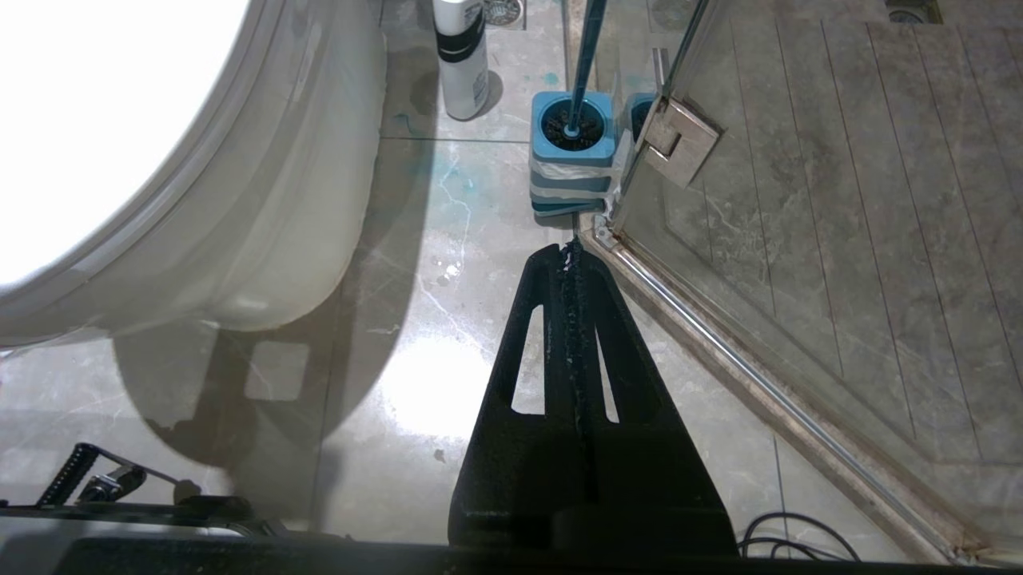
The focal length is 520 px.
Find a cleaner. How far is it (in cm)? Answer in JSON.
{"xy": [459, 25], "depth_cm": 64.6}
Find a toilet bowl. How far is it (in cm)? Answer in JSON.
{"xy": [193, 106], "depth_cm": 24.7}
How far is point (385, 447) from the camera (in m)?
0.653
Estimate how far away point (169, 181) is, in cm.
25.0
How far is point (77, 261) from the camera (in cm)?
24.3
